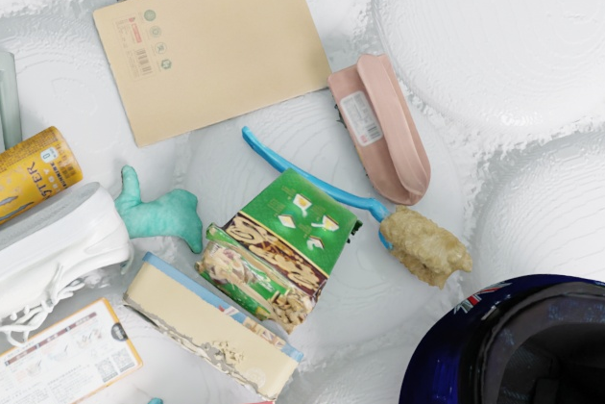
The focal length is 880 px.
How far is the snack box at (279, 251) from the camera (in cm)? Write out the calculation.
Edge pixels: (316, 186), (233, 301)
Actual size parallel to the image plane ≈ 13.1 cm
Size in the image = sqrt((316 - 233)^2 + (301 - 186)^2) = 142 px
Distance from the camera = focal length * actual size / size in the image = 880 * 13.1 / 142 = 81.2 cm
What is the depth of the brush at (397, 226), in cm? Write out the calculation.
Edge pixels: (246, 126), (447, 278)
Actual size parallel to the image plane ≈ 23.9 cm
Size in the image = sqrt((447 - 246)^2 + (278 - 126)^2) = 252 px
Distance from the camera = focal length * actual size / size in the image = 880 * 23.9 / 252 = 83.5 cm
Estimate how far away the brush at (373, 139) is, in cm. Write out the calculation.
Edge pixels: (359, 58), (416, 203)
Actual size parallel to the image plane ≈ 14.8 cm
Size in the image = sqrt((416 - 359)^2 + (203 - 58)^2) = 156 px
Distance from the camera = focal length * actual size / size in the image = 880 * 14.8 / 156 = 83.5 cm
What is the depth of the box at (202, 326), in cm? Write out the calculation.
Edge pixels: (134, 277), (290, 378)
Actual size parallel to the image plane ≈ 17.0 cm
Size in the image = sqrt((290 - 134)^2 + (378 - 277)^2) = 186 px
Distance from the camera = focal length * actual size / size in the image = 880 * 17.0 / 186 = 80.4 cm
